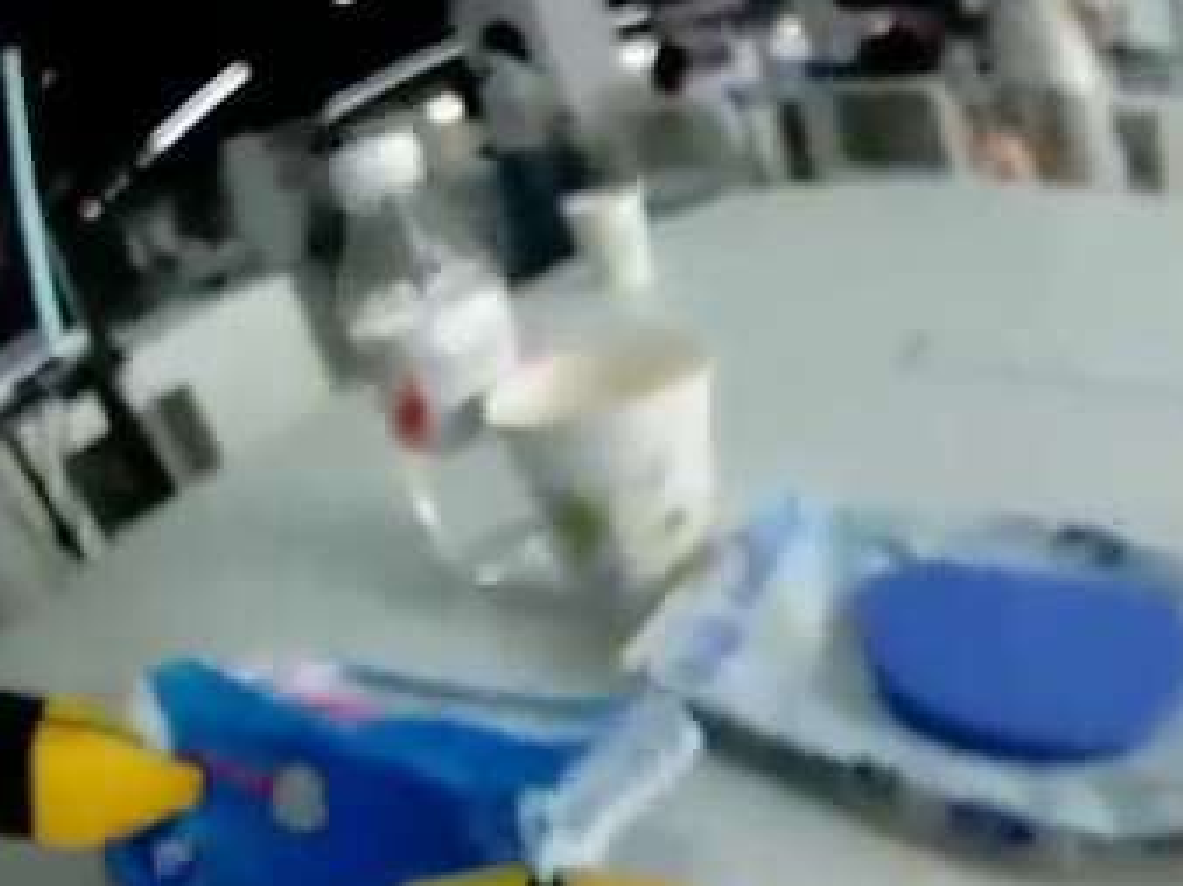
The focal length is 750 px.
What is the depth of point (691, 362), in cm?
23.0
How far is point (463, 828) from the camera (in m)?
0.14
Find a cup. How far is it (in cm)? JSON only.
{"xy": [603, 421], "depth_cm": 21.1}
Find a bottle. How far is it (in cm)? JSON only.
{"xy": [421, 299], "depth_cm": 24.2}
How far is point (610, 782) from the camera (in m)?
0.13
